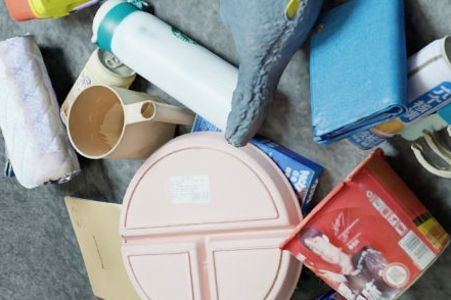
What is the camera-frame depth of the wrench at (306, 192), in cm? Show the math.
Opposite edges: (201, 118), (316, 286)
Actual size across the line of sight ≈ 23.5 cm
Size in the image = √((316 − 201)² + (286 − 118)²) = 204 px
Focal length ≈ 940 px
Depth = focal length × actual size ÷ size in the image = 940 × 23.5 ÷ 204 = 108.3 cm
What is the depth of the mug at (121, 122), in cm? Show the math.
Opposite edges: (64, 116), (194, 119)
Actual size across the line of sight ≈ 14.8 cm
Size in the image = √((194 − 64)² + (119 − 116)²) = 130 px
Depth = focal length × actual size ÷ size in the image = 940 × 14.8 ÷ 130 = 107.0 cm
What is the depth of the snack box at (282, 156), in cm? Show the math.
Opposite edges: (195, 116), (312, 200)
Actual size across the line of sight ≈ 15.7 cm
Size in the image = √((312 − 195)² + (200 − 116)²) = 144 px
Depth = focal length × actual size ÷ size in the image = 940 × 15.7 ÷ 144 = 102.5 cm
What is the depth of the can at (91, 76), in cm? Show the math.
Opposite edges: (109, 52), (67, 124)
Actual size across the line of sight ≈ 10.2 cm
Size in the image = √((109 − 67)² + (124 − 52)²) = 83 px
Depth = focal length × actual size ÷ size in the image = 940 × 10.2 ÷ 83 = 115.5 cm
